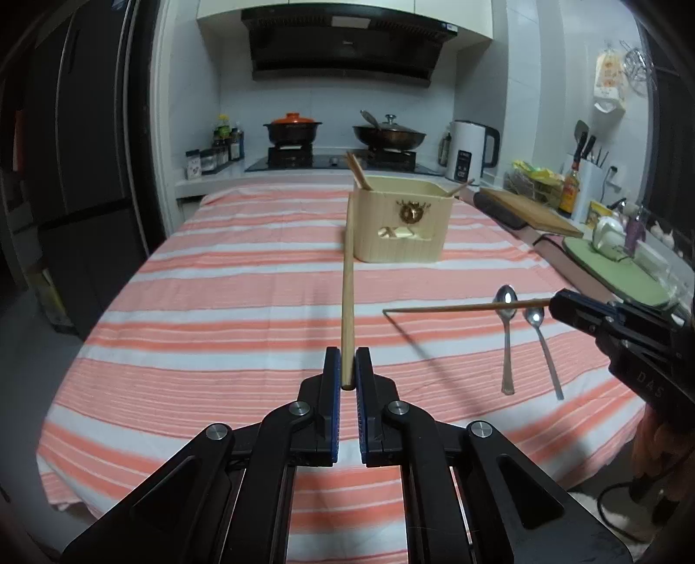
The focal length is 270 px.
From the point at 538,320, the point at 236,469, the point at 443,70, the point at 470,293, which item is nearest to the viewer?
the point at 236,469

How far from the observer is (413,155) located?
3.351 feet

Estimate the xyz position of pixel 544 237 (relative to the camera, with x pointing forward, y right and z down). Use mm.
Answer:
(482, 457, -113)

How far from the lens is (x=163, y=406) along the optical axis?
0.201 meters

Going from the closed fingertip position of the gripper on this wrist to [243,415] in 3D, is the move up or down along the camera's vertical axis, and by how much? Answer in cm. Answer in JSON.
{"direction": "down", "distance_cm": 8.2}

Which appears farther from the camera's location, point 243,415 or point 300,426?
point 243,415

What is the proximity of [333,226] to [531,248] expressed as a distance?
48.1 centimetres

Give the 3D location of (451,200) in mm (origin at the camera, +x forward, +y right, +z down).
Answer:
(399, 173, -142)

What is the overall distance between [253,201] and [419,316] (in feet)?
1.959

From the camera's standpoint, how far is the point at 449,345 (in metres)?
0.298

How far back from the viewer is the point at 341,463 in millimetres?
180

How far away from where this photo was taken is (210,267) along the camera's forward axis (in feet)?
1.374

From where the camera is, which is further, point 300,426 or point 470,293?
point 470,293

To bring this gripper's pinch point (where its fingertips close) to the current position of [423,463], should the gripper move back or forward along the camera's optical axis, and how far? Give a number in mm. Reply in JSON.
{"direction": "back", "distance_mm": 74}

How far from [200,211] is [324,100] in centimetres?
91.6

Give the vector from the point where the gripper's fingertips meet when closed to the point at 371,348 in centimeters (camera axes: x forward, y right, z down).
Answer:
(16.1, 2.9, 3.3)

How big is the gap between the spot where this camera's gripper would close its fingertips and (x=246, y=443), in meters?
0.072

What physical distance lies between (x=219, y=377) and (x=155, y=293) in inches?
8.63

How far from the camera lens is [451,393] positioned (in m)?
0.240

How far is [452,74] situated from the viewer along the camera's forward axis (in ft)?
3.454

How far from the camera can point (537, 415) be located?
0.204 m

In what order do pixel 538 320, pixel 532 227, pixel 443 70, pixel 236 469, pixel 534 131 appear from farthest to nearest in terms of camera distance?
1. pixel 443 70
2. pixel 534 131
3. pixel 532 227
4. pixel 538 320
5. pixel 236 469

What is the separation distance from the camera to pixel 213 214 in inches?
25.14

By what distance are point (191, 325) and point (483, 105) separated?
1.359 m

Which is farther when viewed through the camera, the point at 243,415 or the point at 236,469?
the point at 243,415

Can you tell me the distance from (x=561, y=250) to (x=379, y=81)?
1216 millimetres

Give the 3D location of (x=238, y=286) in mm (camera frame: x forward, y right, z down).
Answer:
(376, -158, -2)
